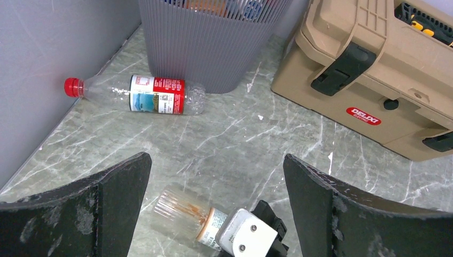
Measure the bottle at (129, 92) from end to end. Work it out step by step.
Physical size ~ 22.8 cm
Edges: (64, 87), (204, 98)
Size in the image = sqrt((204 - 64)**2 + (98 - 87)**2) = 140 px
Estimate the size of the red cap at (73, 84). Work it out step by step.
Physical size ~ 3.1 cm
Edges: (73, 77), (73, 97)
Size in the image = 97 - 77 = 20 px
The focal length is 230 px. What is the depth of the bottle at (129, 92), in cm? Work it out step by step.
Distance from the camera = focal length * physical size / size in the image = 230 * 22.8 / 140 = 37.5 cm
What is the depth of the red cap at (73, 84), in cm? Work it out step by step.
Distance from the camera = focal length * physical size / size in the image = 230 * 3.1 / 20 = 35.6 cm
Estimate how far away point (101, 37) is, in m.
0.42
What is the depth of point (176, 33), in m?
0.34
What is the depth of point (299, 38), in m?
0.38
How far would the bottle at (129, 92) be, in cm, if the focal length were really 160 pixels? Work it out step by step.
Distance from the camera = focal length * physical size / size in the image = 160 * 22.8 / 140 = 26.1 cm
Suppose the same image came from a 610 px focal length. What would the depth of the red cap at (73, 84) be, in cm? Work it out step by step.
Distance from the camera = focal length * physical size / size in the image = 610 * 3.1 / 20 = 94.5 cm
